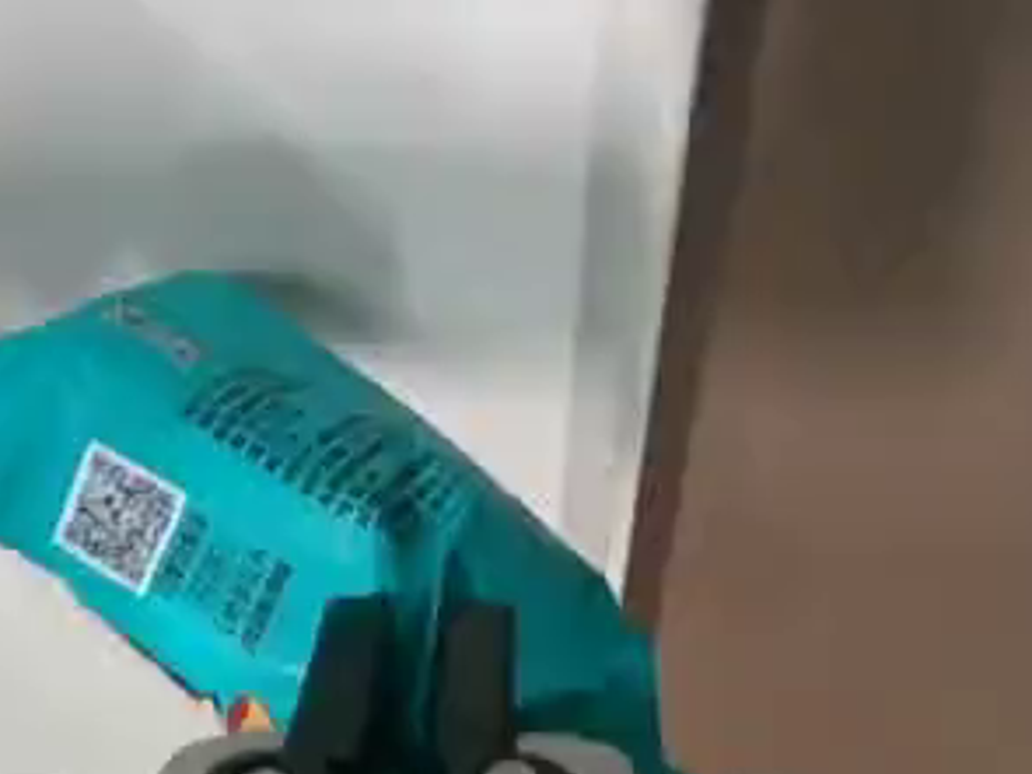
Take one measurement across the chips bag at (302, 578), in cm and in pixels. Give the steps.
True size: about 4.2 cm
Edges: (212, 701), (422, 417)
Apparent size = sqrt((422 - 212)^2 + (701 - 417)^2) = 353 px
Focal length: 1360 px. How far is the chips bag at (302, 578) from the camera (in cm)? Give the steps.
Depth = focal length * true size / apparent size = 1360 * 4.2 / 353 = 16.2 cm
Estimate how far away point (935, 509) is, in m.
0.248
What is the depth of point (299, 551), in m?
0.154
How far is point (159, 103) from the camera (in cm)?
20.4
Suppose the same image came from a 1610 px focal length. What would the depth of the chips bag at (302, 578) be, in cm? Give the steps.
Depth = focal length * true size / apparent size = 1610 * 4.2 / 353 = 19.2 cm
